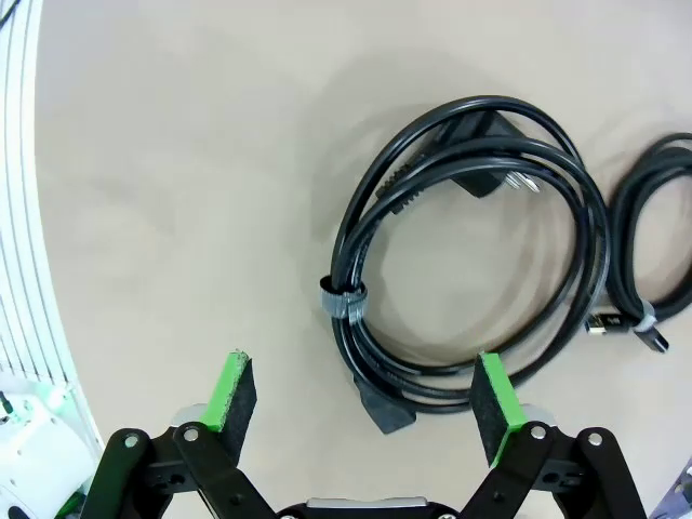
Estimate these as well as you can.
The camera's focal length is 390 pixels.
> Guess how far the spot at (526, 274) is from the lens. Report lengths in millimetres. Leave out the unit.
200
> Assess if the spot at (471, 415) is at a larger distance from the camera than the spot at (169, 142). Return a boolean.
True
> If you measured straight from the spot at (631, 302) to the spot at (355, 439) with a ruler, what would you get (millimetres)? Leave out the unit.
195
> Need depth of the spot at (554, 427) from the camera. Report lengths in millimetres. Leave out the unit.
91
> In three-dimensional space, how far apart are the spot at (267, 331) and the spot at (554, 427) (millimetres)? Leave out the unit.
156
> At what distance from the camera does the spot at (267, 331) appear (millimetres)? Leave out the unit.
209
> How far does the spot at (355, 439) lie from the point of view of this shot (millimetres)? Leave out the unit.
236
